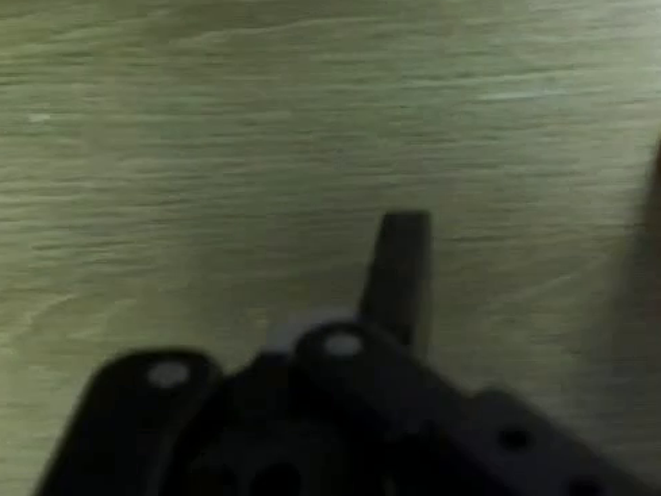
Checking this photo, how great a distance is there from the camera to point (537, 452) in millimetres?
90

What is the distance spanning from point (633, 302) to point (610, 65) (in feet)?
0.211

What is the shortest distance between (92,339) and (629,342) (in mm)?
147

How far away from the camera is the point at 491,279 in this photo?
0.265m

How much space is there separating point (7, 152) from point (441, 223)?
0.383 ft

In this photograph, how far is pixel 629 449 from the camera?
0.272 meters

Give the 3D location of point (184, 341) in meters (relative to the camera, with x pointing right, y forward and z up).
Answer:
(-0.039, 0.286, -0.025)

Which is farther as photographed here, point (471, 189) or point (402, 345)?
point (471, 189)

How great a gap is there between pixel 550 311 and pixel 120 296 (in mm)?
117

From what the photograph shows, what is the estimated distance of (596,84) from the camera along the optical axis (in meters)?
0.246

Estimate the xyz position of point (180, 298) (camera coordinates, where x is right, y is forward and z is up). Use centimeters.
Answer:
(-4.0, 28.2, -1.3)

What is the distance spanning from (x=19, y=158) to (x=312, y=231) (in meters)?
0.080

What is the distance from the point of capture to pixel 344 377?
11.2 centimetres

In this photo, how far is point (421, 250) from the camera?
14.4 centimetres

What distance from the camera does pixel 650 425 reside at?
0.269 m

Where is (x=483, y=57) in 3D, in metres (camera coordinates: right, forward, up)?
(0.039, 0.250, 0.049)

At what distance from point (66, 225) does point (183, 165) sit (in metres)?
0.036

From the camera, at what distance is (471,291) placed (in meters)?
0.267

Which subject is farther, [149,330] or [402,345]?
[149,330]

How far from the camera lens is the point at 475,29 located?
0.248m
